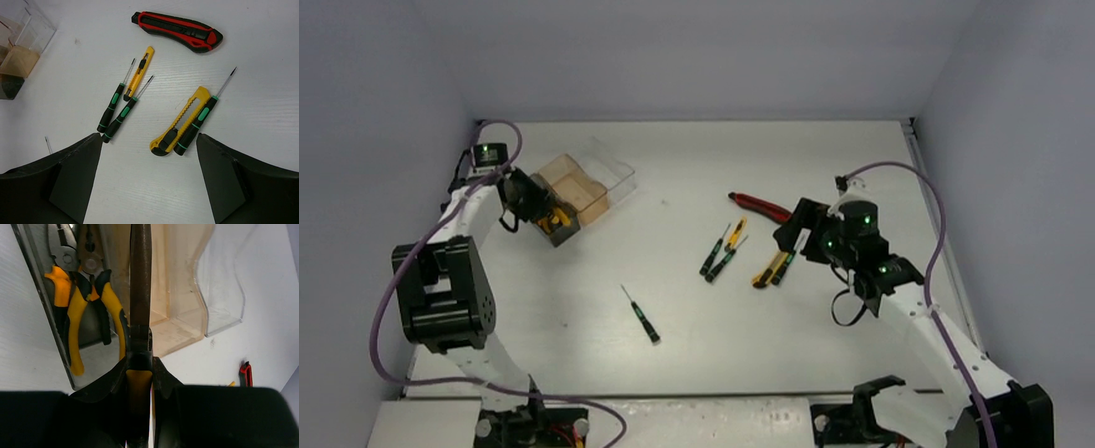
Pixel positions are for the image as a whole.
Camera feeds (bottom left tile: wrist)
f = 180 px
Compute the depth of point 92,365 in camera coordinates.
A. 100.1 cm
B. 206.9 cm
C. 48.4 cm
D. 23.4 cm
D
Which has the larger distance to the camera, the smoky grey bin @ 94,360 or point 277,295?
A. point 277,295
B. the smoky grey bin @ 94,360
A
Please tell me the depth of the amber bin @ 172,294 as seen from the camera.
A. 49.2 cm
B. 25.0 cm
B
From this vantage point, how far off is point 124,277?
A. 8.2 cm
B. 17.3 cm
B
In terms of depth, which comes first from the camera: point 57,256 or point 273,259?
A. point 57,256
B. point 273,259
A
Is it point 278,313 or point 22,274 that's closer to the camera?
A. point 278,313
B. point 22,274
B
